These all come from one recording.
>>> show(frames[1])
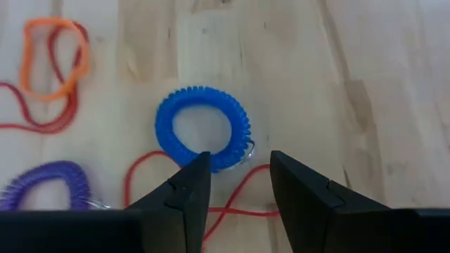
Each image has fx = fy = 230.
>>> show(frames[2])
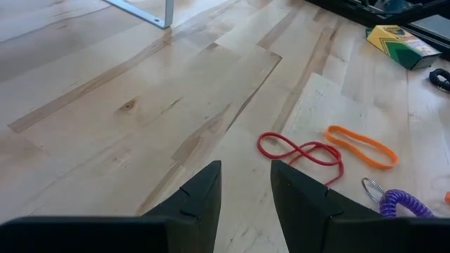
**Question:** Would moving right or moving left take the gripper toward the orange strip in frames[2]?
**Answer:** right

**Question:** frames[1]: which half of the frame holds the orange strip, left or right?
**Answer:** left

